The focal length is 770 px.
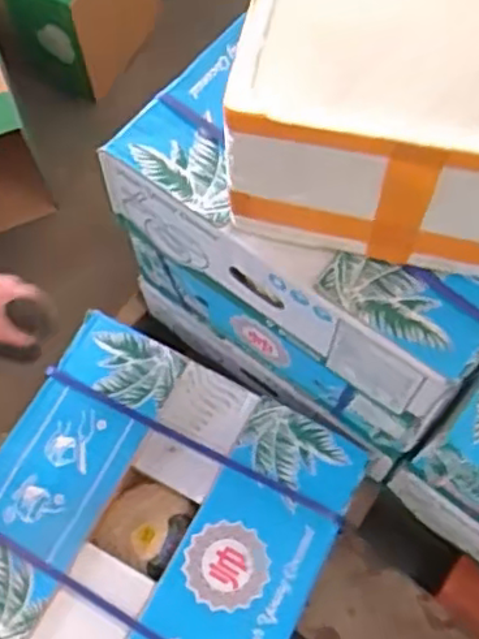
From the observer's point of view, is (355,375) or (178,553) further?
(178,553)

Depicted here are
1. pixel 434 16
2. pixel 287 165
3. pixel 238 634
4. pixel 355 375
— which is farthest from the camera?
pixel 238 634

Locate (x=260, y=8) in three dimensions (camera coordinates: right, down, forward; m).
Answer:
(0.018, -0.269, 0.657)

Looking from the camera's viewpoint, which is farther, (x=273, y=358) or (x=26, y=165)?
(x=26, y=165)

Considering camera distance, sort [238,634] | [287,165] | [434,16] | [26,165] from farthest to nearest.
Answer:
[26,165] > [238,634] > [434,16] > [287,165]

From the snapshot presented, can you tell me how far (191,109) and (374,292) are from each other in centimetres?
29.4

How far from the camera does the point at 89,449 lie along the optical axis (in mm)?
1026

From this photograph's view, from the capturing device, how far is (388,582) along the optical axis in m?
1.122

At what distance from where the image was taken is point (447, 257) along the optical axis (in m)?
0.739

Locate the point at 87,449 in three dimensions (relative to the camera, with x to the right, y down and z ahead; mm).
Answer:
(-202, 172, 1027)

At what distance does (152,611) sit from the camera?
96.1cm

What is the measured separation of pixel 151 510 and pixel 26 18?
3.061 ft

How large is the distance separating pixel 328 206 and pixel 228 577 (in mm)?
510

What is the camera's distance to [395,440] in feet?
3.123

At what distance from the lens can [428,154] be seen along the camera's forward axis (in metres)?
0.606

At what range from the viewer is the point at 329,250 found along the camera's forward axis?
769 mm

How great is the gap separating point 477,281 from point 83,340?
21.90 inches

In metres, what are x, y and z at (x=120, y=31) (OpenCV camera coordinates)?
(-0.232, -0.559, 1.472)

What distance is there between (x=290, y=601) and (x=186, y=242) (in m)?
0.459

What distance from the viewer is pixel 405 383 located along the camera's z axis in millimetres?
785

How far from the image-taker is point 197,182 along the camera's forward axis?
0.815 meters

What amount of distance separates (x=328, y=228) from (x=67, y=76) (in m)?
0.958

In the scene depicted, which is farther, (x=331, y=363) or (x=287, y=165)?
(x=331, y=363)
